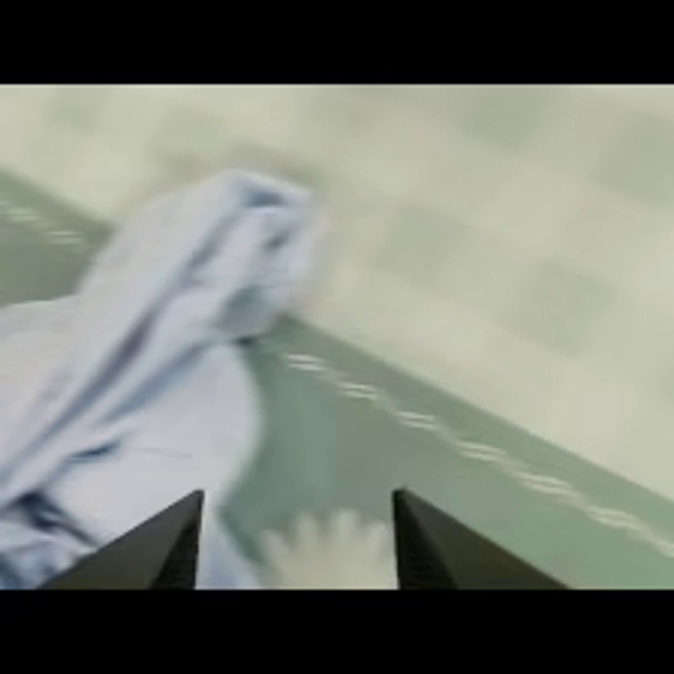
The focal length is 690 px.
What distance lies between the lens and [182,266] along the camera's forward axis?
369 millimetres

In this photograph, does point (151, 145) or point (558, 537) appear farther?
point (151, 145)

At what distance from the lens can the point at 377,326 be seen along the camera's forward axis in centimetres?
36.3

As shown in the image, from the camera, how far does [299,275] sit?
1.240ft

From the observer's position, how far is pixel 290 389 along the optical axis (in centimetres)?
37.3

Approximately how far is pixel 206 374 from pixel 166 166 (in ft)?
0.444

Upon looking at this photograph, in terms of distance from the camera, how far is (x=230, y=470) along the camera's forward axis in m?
0.367

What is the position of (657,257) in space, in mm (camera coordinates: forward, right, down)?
(324, 171, -55)

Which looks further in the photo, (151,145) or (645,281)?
(151,145)

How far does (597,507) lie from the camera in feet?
1.049

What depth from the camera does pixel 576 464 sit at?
325 millimetres

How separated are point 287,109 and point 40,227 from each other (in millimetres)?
172

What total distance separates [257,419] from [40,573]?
0.134m

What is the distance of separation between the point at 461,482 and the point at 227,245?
17.5 cm

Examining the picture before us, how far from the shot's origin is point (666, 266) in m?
0.323

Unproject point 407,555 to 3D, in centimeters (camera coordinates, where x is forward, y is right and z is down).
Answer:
(17.9, 3.0, 4.7)

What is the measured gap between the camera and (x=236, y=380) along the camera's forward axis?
0.372 m

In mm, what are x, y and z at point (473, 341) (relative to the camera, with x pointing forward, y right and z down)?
(346, 91, -17)

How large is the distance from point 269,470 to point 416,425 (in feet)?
0.271

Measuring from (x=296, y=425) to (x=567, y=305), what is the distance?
149 mm
